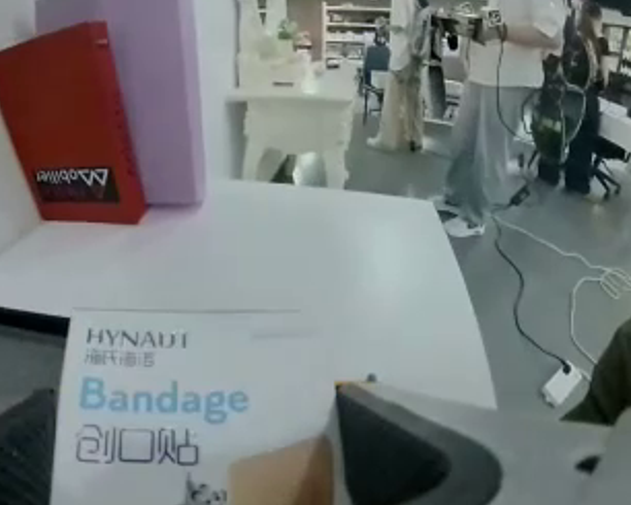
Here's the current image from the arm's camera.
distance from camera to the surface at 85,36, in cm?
roughly 21.5cm
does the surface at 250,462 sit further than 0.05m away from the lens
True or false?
true
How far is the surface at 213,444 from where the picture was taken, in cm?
roughly 7.0cm
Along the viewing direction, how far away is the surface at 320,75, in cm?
roughly 139.8cm
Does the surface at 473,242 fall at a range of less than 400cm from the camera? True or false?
true
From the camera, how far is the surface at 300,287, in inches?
roughly 12.1in
